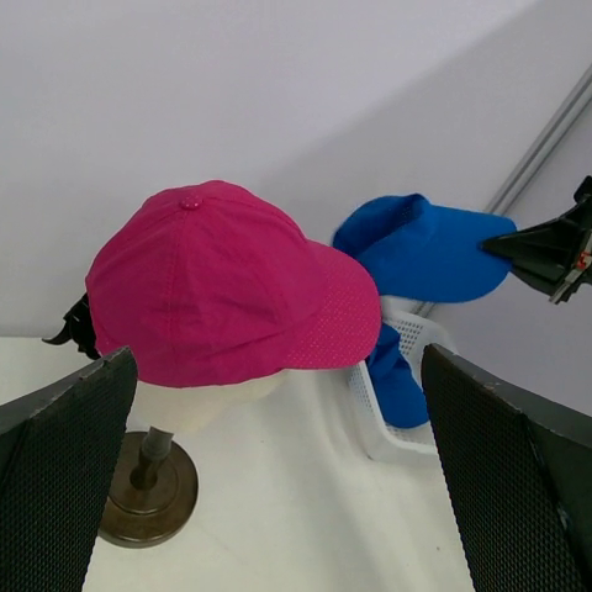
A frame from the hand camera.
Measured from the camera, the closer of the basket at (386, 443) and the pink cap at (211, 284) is the pink cap.
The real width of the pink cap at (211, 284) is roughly 6in.
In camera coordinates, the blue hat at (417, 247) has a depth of 20in.
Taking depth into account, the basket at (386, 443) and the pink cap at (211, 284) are 21in apart.
